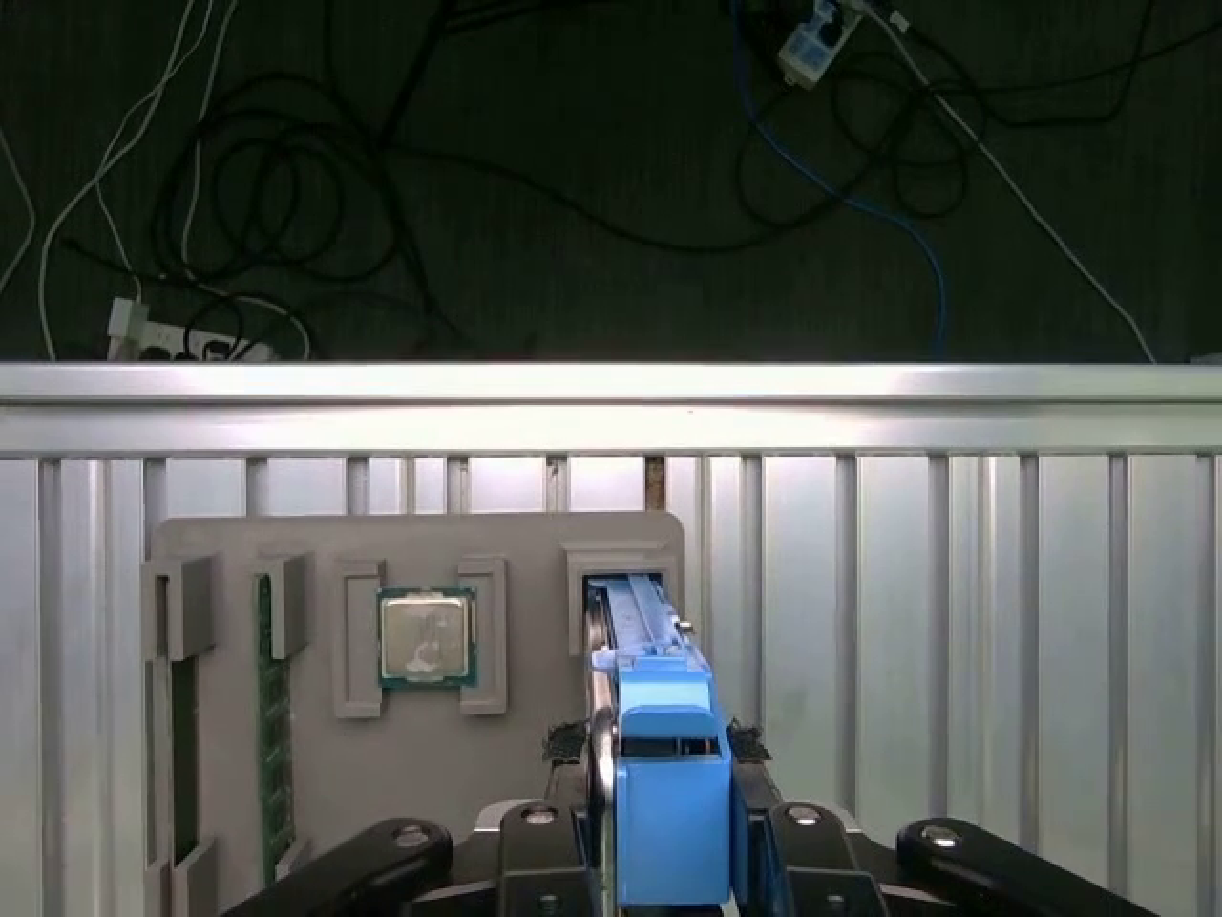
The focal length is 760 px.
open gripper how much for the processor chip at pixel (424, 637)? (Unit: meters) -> 0.034 meters
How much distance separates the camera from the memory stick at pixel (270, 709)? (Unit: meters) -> Approximately 0.270 meters.
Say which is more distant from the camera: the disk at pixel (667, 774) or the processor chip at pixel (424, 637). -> The processor chip, I'd say.
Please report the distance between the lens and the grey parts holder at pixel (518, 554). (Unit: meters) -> Maybe 0.294 meters.
